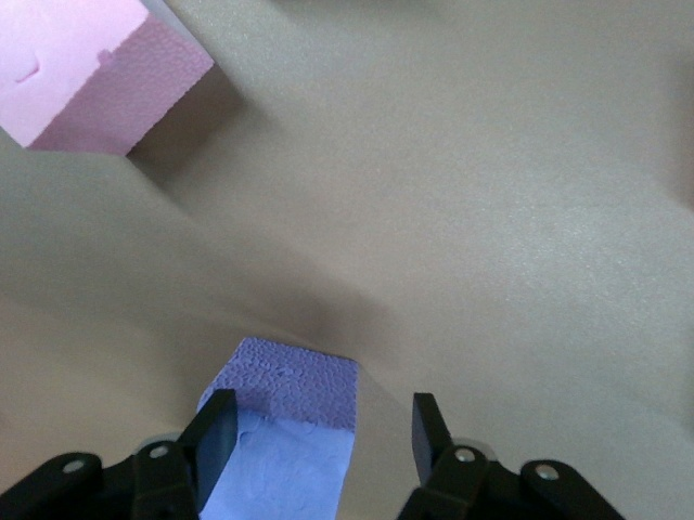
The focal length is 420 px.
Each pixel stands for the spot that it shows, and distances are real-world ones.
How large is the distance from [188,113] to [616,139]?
0.188m

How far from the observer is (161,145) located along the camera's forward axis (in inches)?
7.39

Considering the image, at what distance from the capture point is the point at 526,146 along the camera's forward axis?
0.184m

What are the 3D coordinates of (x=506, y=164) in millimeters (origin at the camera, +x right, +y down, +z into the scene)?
(69, -45, 185)

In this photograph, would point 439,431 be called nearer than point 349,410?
Yes

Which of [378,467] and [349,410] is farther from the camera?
[378,467]

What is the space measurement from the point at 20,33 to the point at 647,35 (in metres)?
0.227

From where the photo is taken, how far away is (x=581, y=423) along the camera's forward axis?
211 mm

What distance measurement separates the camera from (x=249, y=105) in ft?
0.601

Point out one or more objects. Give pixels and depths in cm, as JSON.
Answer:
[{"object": "purple cube", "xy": [287, 406], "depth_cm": 15.6}, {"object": "pink cube", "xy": [93, 72], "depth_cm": 12.6}, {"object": "purple block", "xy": [285, 432], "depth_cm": 14.9}]

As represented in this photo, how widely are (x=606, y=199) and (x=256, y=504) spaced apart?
193mm

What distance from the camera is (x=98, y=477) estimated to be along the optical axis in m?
0.104

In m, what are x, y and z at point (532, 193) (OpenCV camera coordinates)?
(0.082, -0.032, 0.188)

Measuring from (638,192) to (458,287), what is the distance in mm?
90

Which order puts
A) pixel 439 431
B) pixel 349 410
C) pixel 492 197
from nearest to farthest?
pixel 439 431, pixel 349 410, pixel 492 197

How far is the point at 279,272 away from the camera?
19.9 cm

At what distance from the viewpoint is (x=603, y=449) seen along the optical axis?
0.703ft

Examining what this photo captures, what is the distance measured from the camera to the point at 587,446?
0.214m
